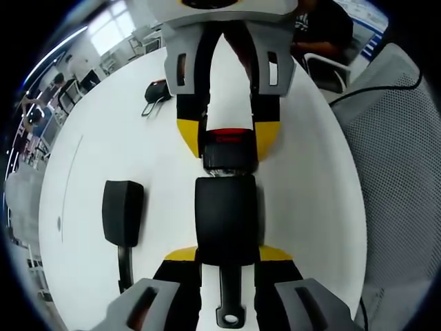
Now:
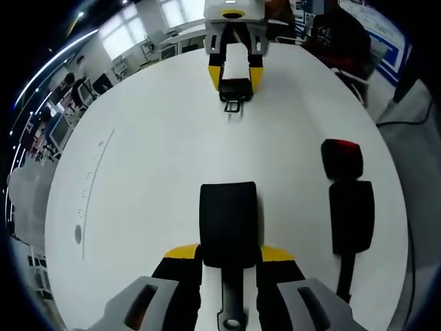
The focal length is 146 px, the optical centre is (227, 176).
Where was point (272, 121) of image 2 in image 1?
hidden
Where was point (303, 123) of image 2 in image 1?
[216, 105]
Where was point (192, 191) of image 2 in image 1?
[112, 177]
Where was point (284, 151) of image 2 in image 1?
hidden
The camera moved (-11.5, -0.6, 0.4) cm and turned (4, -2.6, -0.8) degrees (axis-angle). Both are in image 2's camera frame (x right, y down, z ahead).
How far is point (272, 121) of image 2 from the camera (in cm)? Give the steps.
In image 1: hidden, so can't triangulate
Estimated depth ~ 18.9 cm
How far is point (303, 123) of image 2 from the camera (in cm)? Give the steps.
In image 1: (216, 105)
Lens distortion: too large to triangulate
Estimated depth ~ 18.2 cm
